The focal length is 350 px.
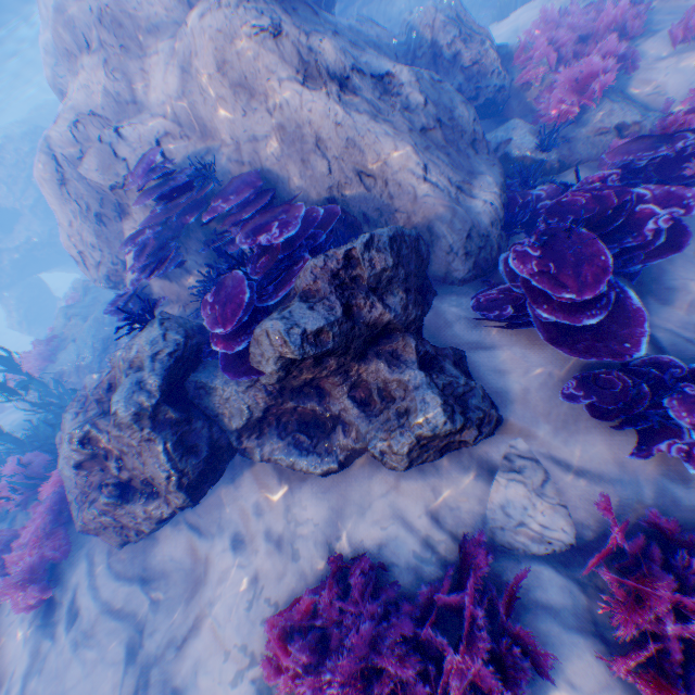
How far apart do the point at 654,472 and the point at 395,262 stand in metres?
3.16

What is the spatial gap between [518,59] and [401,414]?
8.40 metres

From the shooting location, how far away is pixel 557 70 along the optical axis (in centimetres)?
673

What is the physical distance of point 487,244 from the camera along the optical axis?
474 centimetres

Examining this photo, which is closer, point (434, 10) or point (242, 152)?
point (242, 152)

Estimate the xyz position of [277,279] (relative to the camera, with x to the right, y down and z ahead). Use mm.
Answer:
(-845, -819, 4191)

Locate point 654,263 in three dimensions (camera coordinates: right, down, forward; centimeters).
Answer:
(347, -95, 393)

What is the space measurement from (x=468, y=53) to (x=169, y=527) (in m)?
10.4

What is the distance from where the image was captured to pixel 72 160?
751cm

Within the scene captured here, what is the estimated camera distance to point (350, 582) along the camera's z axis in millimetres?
3725

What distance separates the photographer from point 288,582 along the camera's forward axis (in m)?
4.07

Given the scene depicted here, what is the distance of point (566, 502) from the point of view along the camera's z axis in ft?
11.0

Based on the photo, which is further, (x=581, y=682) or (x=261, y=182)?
(x=261, y=182)

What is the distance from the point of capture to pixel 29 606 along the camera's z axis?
5332mm

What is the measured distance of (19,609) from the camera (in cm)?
526

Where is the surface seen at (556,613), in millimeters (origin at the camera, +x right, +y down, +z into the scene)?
(1845, 2343, 3066)

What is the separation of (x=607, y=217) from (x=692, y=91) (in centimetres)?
412

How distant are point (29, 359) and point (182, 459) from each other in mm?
11526

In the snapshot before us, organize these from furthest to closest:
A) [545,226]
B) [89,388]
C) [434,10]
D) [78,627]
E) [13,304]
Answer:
[13,304] → [434,10] → [89,388] → [78,627] → [545,226]

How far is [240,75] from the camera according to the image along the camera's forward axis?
202 inches

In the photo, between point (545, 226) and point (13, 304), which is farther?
point (13, 304)

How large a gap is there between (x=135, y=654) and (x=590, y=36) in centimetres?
1297

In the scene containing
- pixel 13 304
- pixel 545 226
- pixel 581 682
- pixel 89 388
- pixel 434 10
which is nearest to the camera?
pixel 581 682
